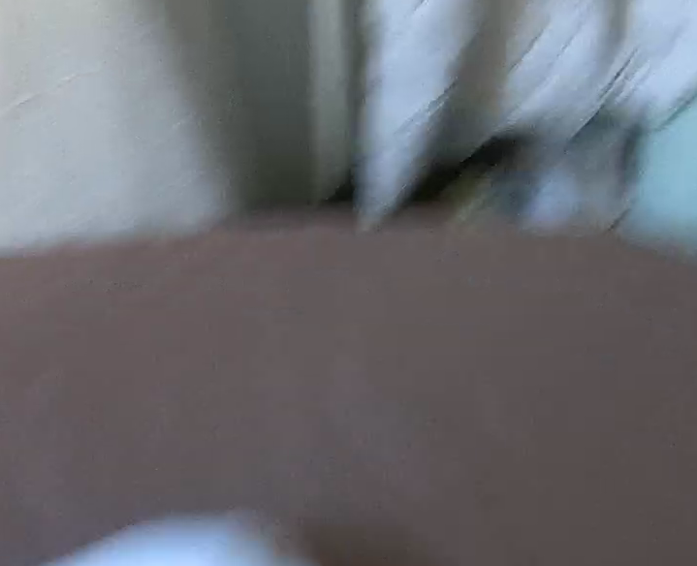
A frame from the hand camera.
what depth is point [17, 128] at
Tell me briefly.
The distance from the camera to point [17, 128] is 64.7cm.
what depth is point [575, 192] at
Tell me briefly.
The distance from the camera to point [575, 192] is 96.0cm.
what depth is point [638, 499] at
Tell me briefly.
The distance from the camera to point [638, 499] is 25.6cm.
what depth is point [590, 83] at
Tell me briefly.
The distance from the camera to point [590, 83] is 86.9cm.
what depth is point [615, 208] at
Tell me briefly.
The distance from the camera to point [615, 208] is 95.7cm.
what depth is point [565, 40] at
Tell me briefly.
The distance from the camera to point [565, 40] is 84.3cm.
